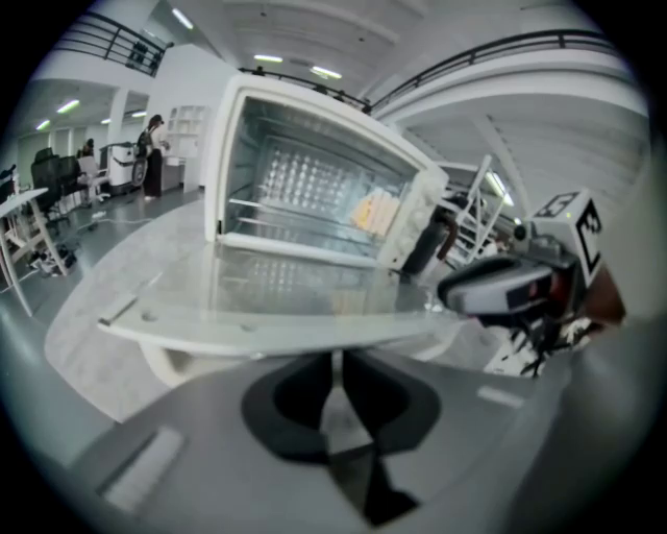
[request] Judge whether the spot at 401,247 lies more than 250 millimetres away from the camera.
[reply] Yes
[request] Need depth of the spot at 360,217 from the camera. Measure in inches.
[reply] 11.8 inches or so.
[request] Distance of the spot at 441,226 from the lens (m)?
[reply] 0.376 metres or so.
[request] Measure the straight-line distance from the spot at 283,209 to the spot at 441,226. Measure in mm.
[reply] They're about 461 millimetres apart.
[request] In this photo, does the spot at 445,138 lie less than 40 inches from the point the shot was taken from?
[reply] No
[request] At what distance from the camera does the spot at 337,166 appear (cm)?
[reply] It's roughly 42.4 centimetres from the lens.
